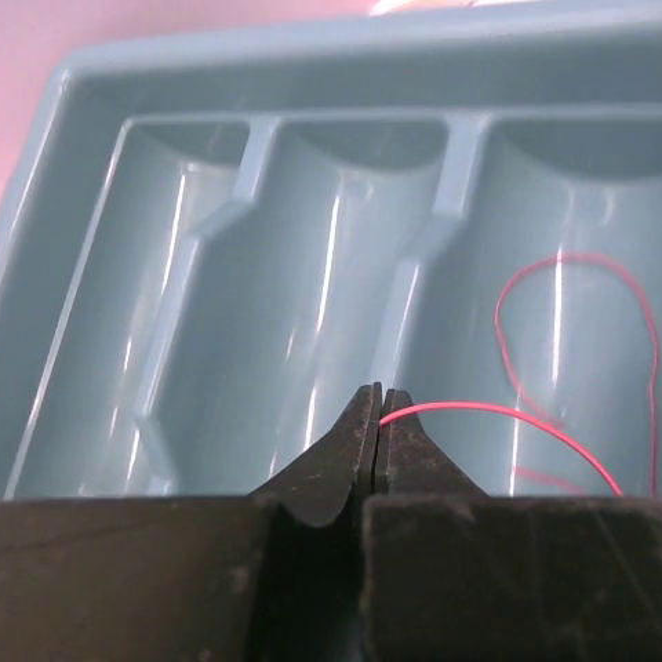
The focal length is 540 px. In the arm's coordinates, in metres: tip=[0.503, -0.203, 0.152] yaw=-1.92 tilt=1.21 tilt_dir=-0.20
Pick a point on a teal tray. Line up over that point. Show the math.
Teal tray: pixel (377, 62)
Where the gripper would land: (487, 438)
Error right in the picture ~ -0.021 m
Error up in the picture ~ 0.156 m
Picture right, in the arm's axes = (cos(yaw), sin(yaw)) = (cos(-1.92), sin(-1.92)) = (-0.342, -0.940)
Picture up, in the arm's axes = (-sin(yaw), cos(yaw)) = (0.940, -0.342)
Move = error right * picture right + error up * picture up = -0.021 * (-0.342, -0.940) + 0.156 * (0.940, -0.342) = (0.154, -0.034) m
New position = tip + move = (0.503, -0.203) + (0.154, -0.034) = (0.657, -0.237) m
Length of the move = sqrt(0.154**2 + (-0.034)**2) = 0.158 m
Lined up already (within 0.02 m)? 0.158 >= 0.02, so no
